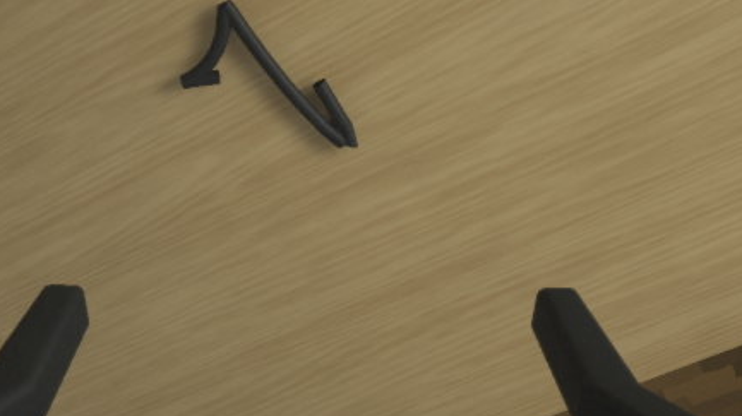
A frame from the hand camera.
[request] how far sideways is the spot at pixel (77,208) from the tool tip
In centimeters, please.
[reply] Left 9.4 cm
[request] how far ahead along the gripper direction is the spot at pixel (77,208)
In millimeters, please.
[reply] Around 119 mm
